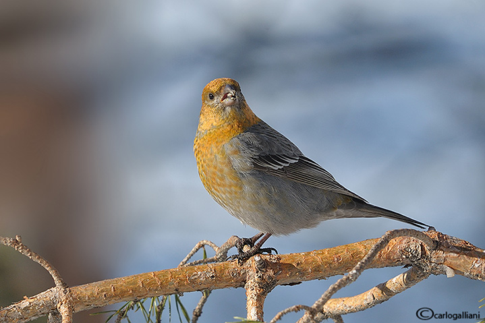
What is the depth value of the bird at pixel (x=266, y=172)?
52.0 cm

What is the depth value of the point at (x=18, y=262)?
59.7 cm

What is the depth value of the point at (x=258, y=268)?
44.2 cm

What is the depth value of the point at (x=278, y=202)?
51.2 cm

